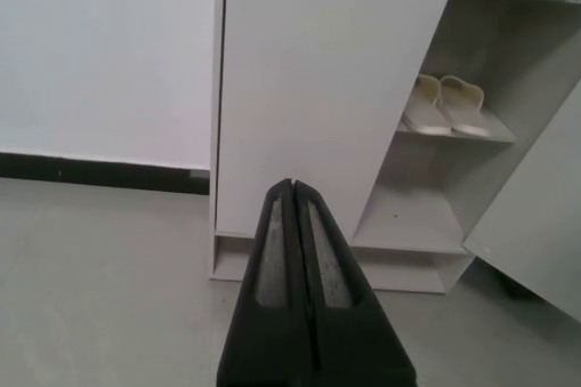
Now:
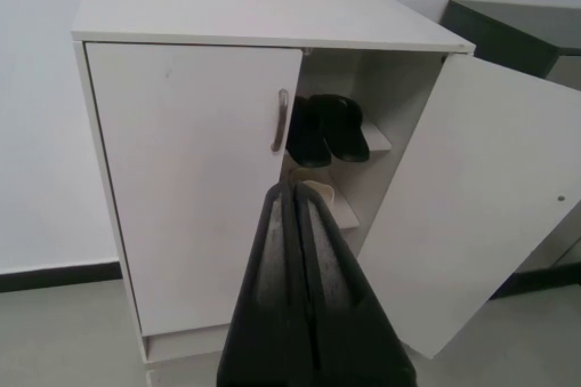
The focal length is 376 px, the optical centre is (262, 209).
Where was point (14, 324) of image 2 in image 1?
[81, 214]
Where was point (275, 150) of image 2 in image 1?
out of view
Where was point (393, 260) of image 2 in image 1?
[571, 175]
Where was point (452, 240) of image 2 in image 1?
out of view
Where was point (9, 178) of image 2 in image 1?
[104, 32]
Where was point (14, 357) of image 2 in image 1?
[75, 244]
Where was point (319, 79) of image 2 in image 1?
out of view
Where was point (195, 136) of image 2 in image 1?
out of view
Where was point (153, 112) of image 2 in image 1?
out of view
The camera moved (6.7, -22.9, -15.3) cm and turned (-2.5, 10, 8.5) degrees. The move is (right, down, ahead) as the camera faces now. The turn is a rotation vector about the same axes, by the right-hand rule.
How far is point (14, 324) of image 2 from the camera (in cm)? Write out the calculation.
Same point in image 1: (81, 214)
Lens distortion: small
Without the rotation = (81, 214) rotated by (2.5, -10, -8.5) degrees = (-6, 232)
Parallax in y = 232 - 324 = -92 px
Pixels from centre = 232 - 209 = 23 px
Depth = (focal length · move down - pixels from centre · move ahead) / parallax = (376 · (-22.9) - 23 · (-15.3)) / (-92) = (-8610.4 - (-351.9)) / (-92) = -8258.5 / (-92) = 89.8 cm
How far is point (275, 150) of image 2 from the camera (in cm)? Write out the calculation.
Same point in image 1: out of view, so can't triangulate
Depth ≈ 50.3 cm
